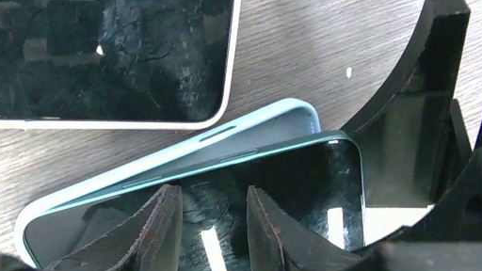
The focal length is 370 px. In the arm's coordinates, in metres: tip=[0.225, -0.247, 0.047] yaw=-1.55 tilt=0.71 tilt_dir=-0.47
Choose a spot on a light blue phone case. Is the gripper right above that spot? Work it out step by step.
Light blue phone case: at (202, 144)
Spot straight below the gripper: (205, 189)
Error right in the image ≈ 0.007 m
Error up in the image ≈ 0.014 m
Image right, in the arm's axes = (cos(yaw), sin(yaw)) = (cos(-1.55), sin(-1.55)) = (0.021, -1.000)
Image up, in the arm's axes = (-sin(yaw), cos(yaw)) = (1.000, 0.021)
Move = error right × image right + error up × image up = 0.007 × (0.021, -1.000) + 0.014 × (1.000, 0.021) = (0.014, -0.007) m
Goal = tip + move = (0.225, -0.247) + (0.014, -0.007) = (0.239, -0.254) m
Length of the move = √(0.014² + (-0.007)²) = 0.016 m
Lined up (within 0.02 m)? 0.016 < 0.02, so yes
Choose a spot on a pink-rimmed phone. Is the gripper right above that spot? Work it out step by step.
Pink-rimmed phone: at (78, 26)
Spot straight below the gripper: (205, 189)
Error right in the image ≈ -0.045 m
Error up in the image ≈ 0.065 m
Image right, in the arm's axes = (cos(yaw), sin(yaw)) = (cos(-1.55), sin(-1.55)) = (0.021, -1.000)
Image up, in the arm's axes = (-sin(yaw), cos(yaw)) = (1.000, 0.021)
Move = error right × image right + error up × image up = -0.045 × (0.021, -1.000) + 0.065 × (1.000, 0.021) = (0.064, 0.046) m
Goal = tip + move = (0.225, -0.247) + (0.064, 0.046) = (0.289, -0.201) m
Length of the move = √(0.064² + 0.046²) = 0.079 m
Lined up (within 0.02 m)? 0.079 ≥ 0.02, so no
